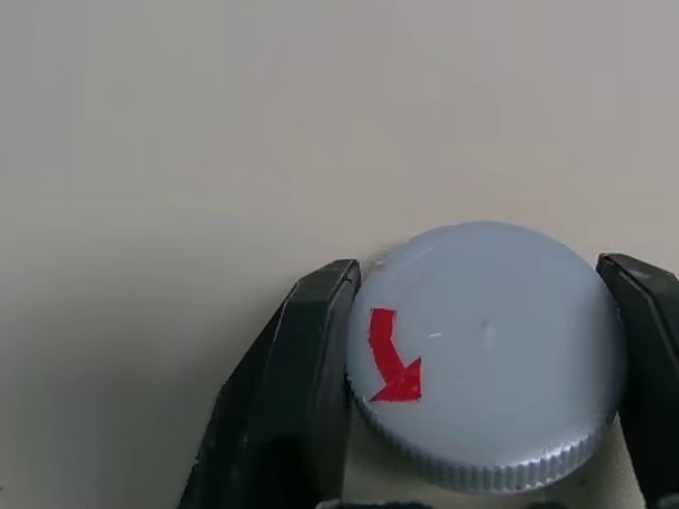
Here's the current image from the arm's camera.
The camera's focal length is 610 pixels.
Give me the width of the round grey cap, please.
Answer:
About 1.8 inches.
please estimate depth for the round grey cap
Answer:
About 4.0 inches.
